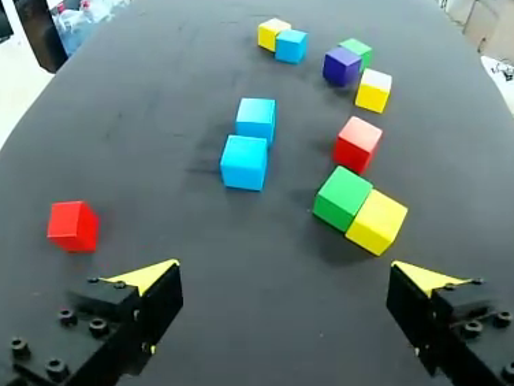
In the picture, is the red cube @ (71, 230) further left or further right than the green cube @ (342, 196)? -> left
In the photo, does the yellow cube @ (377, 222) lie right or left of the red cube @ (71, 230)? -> right
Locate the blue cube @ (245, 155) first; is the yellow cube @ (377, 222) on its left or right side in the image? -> right
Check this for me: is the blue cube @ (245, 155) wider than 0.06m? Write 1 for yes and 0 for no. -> 0
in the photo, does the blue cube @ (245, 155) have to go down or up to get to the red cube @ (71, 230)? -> down
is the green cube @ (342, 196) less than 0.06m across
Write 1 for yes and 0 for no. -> 1
